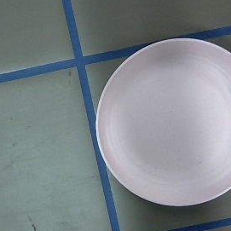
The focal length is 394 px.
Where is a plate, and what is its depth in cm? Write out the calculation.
Pixel: (181, 133)
Opposite edges: (181, 38), (181, 205)
Span in pixels = 205 − 38 = 167 px
True span ≈ 20.2 cm
Depth = focal length × true span ÷ span in pixels = 394 × 20.2 ÷ 167 = 47.7 cm
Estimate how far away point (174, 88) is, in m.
0.480
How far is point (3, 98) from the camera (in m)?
0.483
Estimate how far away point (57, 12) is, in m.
0.468
